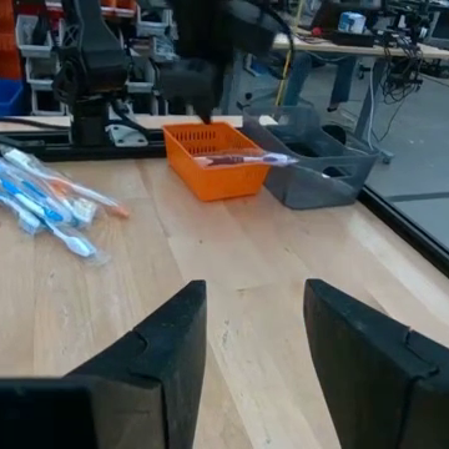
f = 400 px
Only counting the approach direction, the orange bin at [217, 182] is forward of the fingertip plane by 41.1 centimetres.
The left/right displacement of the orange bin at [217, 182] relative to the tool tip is 0.8 centimetres to the left.
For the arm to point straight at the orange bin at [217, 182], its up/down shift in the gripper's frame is 7.5 centimetres down.
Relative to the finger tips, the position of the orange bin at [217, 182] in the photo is higher.
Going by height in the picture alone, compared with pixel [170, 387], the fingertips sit higher.
